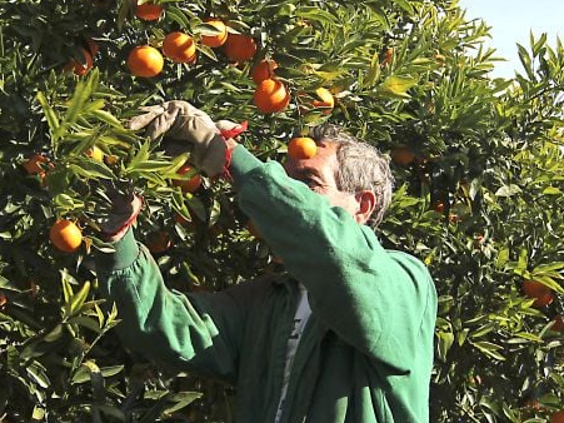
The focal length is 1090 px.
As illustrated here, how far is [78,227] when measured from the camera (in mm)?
2252

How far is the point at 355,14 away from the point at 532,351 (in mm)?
1282

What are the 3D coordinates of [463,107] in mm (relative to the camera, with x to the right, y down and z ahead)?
(560, -323, 3503)

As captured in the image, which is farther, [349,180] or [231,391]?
[231,391]

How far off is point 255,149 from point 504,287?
1.04 meters

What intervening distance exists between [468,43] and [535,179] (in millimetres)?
1240

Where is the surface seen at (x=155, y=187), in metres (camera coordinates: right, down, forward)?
(-0.26, -0.05, 2.26)

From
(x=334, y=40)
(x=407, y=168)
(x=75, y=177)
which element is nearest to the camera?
(x=75, y=177)

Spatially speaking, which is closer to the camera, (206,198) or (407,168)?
(206,198)

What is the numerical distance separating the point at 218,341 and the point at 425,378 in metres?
0.46

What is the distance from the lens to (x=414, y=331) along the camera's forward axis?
7.45ft

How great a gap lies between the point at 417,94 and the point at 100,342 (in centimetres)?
143

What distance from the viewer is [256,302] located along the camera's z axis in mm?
2540

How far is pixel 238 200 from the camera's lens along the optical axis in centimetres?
216

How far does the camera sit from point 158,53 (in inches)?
94.8

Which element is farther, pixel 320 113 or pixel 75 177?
pixel 320 113

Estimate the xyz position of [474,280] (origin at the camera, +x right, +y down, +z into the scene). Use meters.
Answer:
(0.59, 0.21, 3.43)

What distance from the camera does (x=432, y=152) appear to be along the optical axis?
3565 millimetres

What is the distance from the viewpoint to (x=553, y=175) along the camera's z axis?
3.71m

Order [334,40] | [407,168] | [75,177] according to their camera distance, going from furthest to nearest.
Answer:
[407,168], [334,40], [75,177]

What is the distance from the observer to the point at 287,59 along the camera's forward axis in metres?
2.63

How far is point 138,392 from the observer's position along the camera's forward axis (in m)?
2.52

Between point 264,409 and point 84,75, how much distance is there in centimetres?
84
